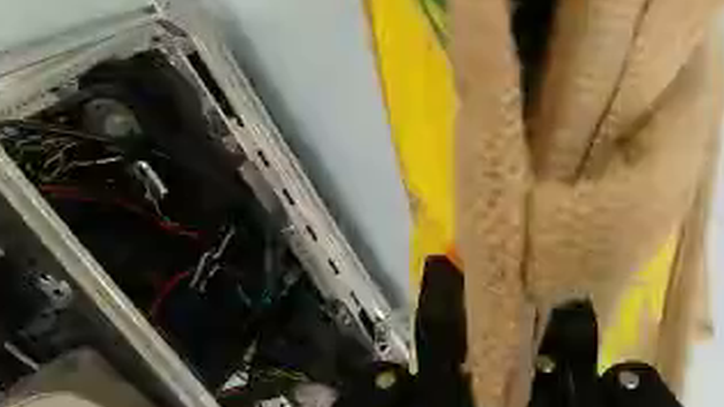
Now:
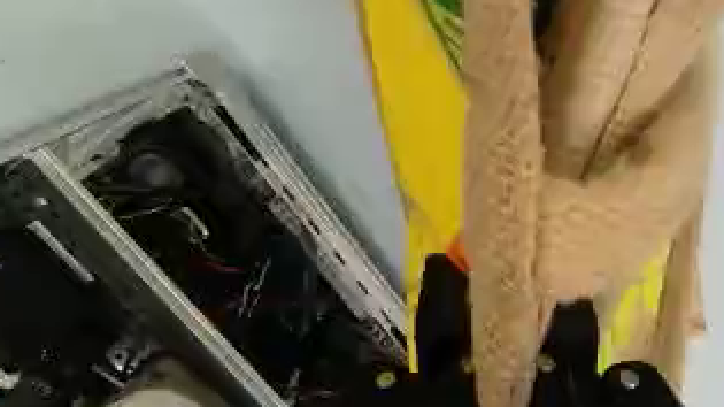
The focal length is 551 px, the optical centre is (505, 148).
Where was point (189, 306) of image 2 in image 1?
[116, 293]
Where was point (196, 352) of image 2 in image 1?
[117, 345]
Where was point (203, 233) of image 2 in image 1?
[160, 192]
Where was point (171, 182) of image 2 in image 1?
[128, 133]
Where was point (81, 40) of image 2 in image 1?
out of view
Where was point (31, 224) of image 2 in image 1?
out of view
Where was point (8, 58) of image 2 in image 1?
out of view
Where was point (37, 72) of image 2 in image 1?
out of view
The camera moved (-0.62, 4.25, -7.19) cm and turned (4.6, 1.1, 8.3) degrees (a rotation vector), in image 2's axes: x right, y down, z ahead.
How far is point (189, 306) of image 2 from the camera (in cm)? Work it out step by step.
Match in image 1: (116, 293)
Lens distortion: small
Corrected for the turn = (116, 293) rotated by (-4.6, -1.1, -8.3) degrees = (118, 402)
Disparity in y = 402 - 306 = 96 px
Pixels from centre = 402 - 148 = 254 px
Depth = (focal length × move down - pixels from centre × move ahead) / disparity = (551 × 4.25 - 254 × (-7.19)) / 96 = (2341.75 - (-1826.26)) / 96 = 4168.01 / 96 = 43.4 cm
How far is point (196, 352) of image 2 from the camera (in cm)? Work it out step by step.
Match in image 1: (117, 345)
Lens distortion: small
Corrected for the turn = (117, 345) rotated by (-4.6, -1.1, -8.3) degrees = (124, 458)
Disparity in y = 458 - 352 = 106 px
Pixels from centre = 458 - 148 = 310 px
Depth = (focal length × move down - pixels from centre × move ahead) / disparity = (551 × 4.25 - 310 × (-7.19)) / 106 = (2341.75 - (-2228.9)) / 106 = 4570.65 / 106 = 43.1 cm
